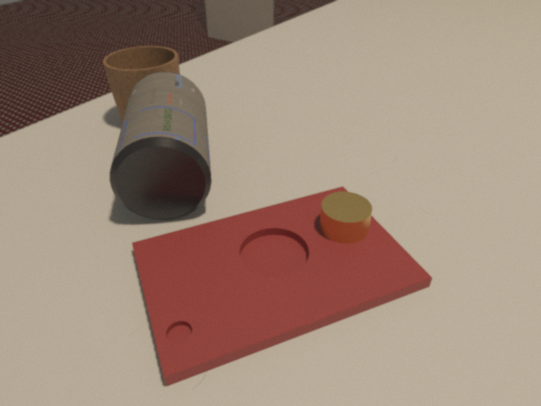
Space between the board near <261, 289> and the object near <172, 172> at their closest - 15 millimeters
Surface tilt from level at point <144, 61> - 88 degrees
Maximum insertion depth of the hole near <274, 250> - 6 millimeters
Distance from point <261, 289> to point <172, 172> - 97 millimeters
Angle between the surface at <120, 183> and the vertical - 0 degrees
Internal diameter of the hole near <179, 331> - 13 millimeters
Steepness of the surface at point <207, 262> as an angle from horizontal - 0 degrees
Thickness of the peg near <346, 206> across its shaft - 32 millimeters
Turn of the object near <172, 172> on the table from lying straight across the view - 81 degrees
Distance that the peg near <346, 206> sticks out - 18 millimeters
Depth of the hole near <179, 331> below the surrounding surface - 4 millimeters
